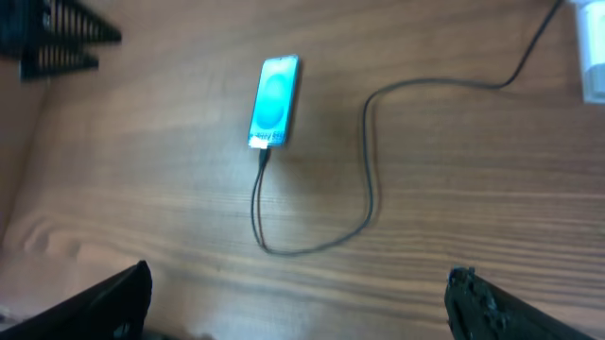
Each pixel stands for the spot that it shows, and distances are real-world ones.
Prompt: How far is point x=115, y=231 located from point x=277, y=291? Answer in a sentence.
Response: Point x=277, y=291 lies at a distance from point x=115, y=231 of about 37.0 cm.

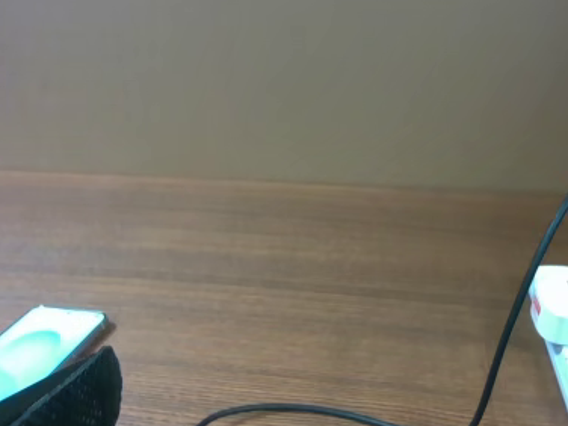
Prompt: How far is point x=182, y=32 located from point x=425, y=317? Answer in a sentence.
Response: Point x=425, y=317 lies at a distance from point x=182, y=32 of about 43.5 cm.

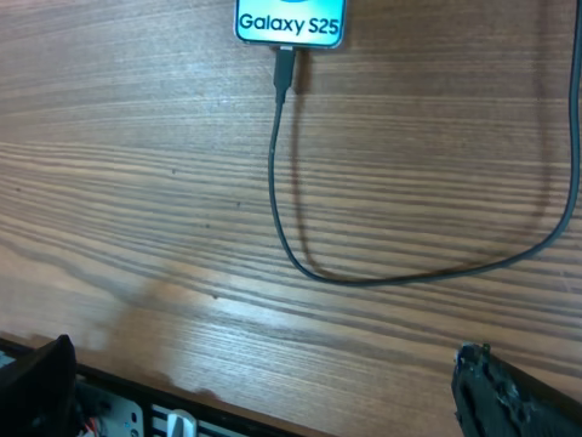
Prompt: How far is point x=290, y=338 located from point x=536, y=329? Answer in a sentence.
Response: Point x=536, y=329 lies at a distance from point x=290, y=338 of about 16.7 cm.

